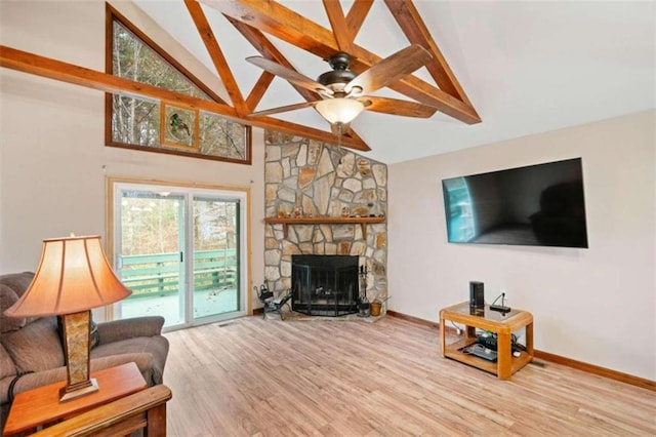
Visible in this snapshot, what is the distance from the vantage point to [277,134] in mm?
5105

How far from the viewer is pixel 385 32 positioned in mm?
2846

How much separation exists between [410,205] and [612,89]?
2.46 meters

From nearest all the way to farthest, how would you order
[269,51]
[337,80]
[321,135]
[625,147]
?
[337,80], [625,147], [269,51], [321,135]

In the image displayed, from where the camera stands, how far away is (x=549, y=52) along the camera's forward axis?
8.07 feet

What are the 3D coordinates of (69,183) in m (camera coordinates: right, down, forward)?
(-2.91, -0.40, 3.48)

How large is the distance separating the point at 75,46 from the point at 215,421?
424 centimetres

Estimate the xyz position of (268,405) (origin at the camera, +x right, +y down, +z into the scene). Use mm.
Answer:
(-482, 1503, 2486)

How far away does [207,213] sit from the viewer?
4613 mm

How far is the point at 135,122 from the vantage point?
4.01 meters

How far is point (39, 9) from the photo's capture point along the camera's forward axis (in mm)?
3344

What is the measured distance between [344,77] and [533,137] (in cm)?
242

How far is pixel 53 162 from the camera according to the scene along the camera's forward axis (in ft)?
11.1

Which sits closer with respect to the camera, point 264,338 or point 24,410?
point 24,410

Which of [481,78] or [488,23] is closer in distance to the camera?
[488,23]

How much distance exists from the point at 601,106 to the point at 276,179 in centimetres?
407

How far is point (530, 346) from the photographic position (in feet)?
10.6

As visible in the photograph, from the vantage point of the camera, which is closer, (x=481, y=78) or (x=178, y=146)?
(x=481, y=78)

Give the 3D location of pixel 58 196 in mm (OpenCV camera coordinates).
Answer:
(-2974, -244, 3420)

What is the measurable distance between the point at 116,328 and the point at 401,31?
11.7 feet

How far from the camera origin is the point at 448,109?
292cm

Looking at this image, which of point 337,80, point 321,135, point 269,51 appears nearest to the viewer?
point 337,80

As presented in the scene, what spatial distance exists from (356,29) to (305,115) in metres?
1.97
